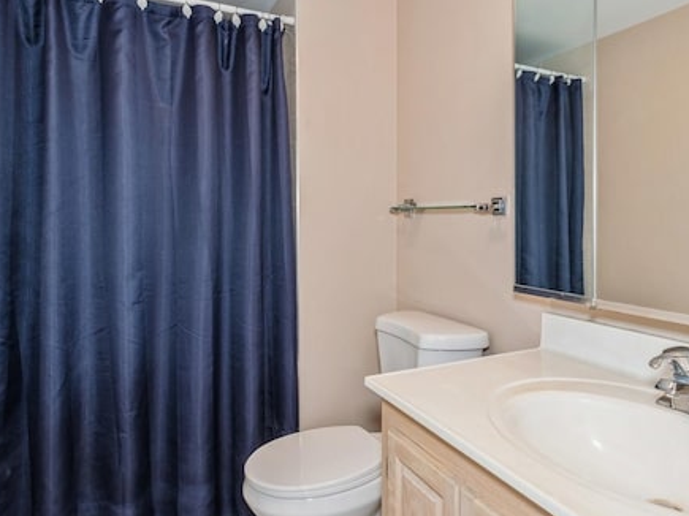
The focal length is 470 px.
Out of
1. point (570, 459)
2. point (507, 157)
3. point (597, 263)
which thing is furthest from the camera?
point (507, 157)

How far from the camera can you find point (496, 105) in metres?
1.43

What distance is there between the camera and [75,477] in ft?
5.59

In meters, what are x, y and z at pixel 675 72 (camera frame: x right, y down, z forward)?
(0.76, -0.43, 0.98)

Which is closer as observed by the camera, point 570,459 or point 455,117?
point 570,459

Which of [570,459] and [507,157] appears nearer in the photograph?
[570,459]

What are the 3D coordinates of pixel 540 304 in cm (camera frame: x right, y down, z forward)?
(57, 13, 130)

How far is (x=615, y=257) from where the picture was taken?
111 cm

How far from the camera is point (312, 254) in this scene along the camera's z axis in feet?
6.17

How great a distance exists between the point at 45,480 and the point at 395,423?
127cm

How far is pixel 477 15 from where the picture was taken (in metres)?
1.49

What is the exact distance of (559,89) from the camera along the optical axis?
4.03ft

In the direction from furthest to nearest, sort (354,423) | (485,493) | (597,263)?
1. (354,423)
2. (597,263)
3. (485,493)

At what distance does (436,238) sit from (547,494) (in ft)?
3.93

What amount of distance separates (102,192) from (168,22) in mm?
665

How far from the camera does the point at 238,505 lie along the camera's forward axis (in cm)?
183

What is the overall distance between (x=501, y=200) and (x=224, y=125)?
1.08 metres

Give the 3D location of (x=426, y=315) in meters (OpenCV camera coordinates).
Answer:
(0.31, 0.21, 1.73)

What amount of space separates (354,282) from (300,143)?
604 millimetres

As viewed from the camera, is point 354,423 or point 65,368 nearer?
point 65,368

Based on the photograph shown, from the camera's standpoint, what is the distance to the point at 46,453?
1.62 meters

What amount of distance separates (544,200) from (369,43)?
3.55 ft

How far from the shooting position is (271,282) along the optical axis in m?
1.89
